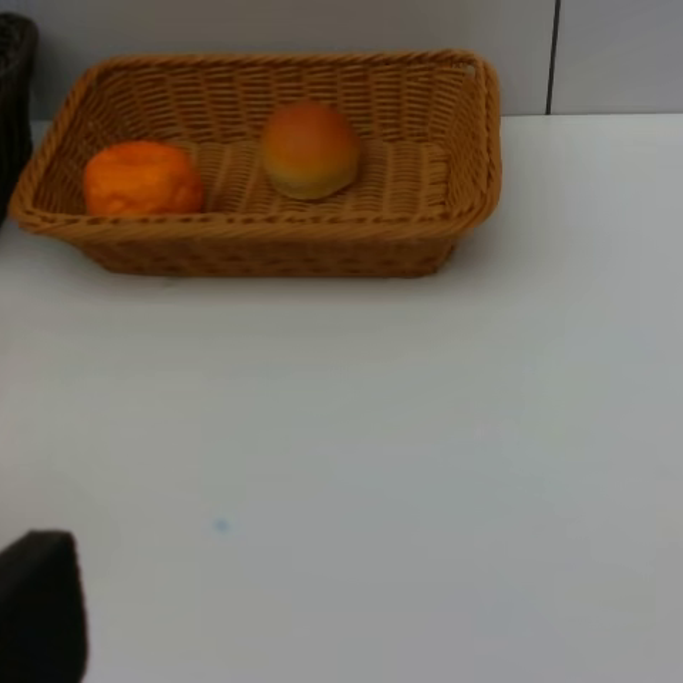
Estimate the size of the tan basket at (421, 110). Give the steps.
True span ~ 28.9 cm
Edge pixels: (30, 163), (500, 163)
Span in pixels = 500 - 30 = 470 px
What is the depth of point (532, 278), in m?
0.535
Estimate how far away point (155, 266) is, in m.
0.543
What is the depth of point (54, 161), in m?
0.544
